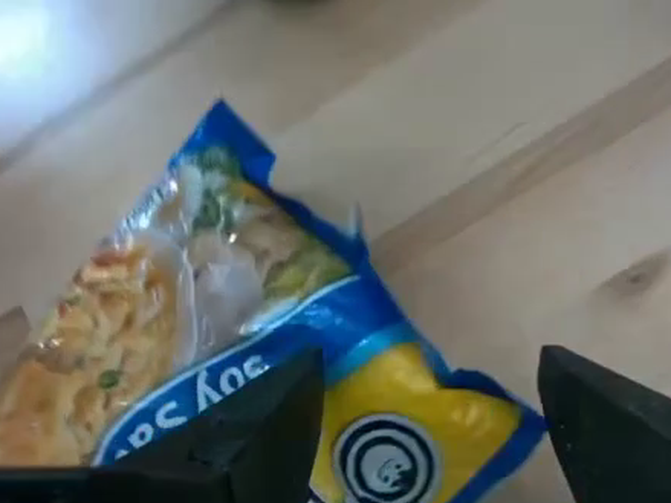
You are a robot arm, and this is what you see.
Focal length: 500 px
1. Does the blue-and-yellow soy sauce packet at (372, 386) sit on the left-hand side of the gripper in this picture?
yes
